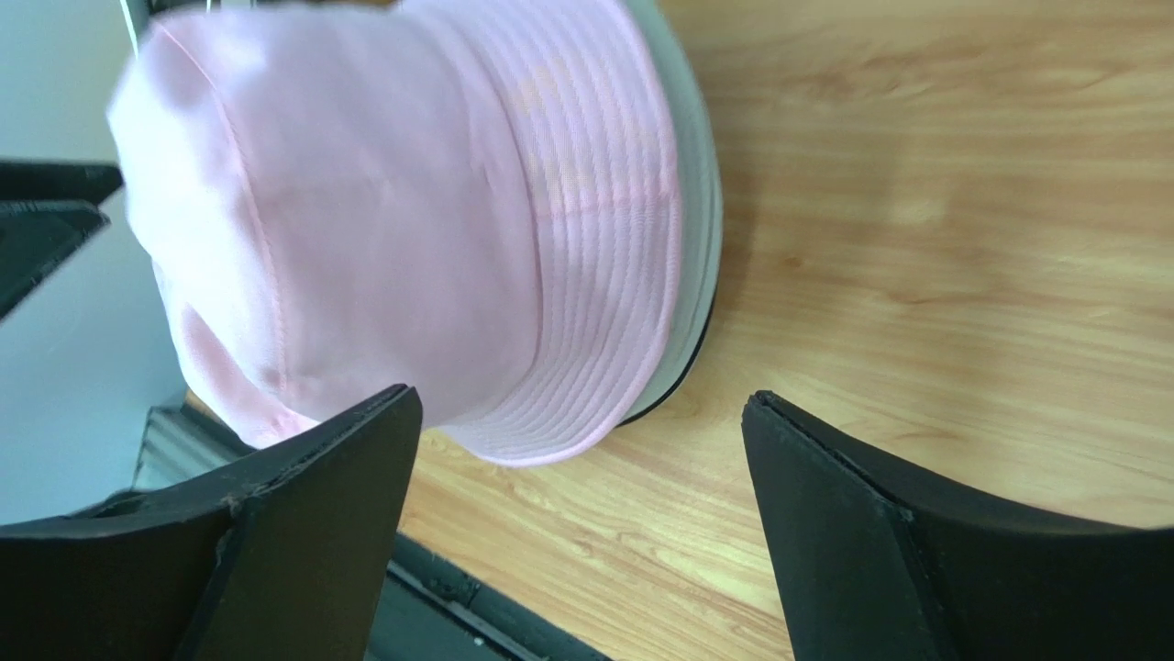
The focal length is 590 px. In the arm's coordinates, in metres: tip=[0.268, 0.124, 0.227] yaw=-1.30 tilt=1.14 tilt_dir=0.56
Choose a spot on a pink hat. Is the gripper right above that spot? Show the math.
Pink hat: at (527, 313)
Spot straight below the gripper: (786, 415)
Offset right in the image ≈ -0.066 m
Offset up in the image ≈ 0.040 m
Image right, in the arm's axes = (cos(yaw), sin(yaw)) = (cos(-1.30), sin(-1.30)) = (0.267, -0.964)
Image up, in the arm's axes = (-sin(yaw), cos(yaw)) = (0.964, 0.267)
Move = offset right * image right + offset up * image up = -0.066 * (0.267, -0.964) + 0.040 * (0.964, 0.267) = (0.021, 0.074) m
New position = tip + move = (0.268, 0.124) + (0.021, 0.074) = (0.289, 0.198) m
Length of the move = sqrt(0.021^2 + 0.074^2) = 0.077 m
Lined up (within 0.02 m)? 0.077 >= 0.02, so no
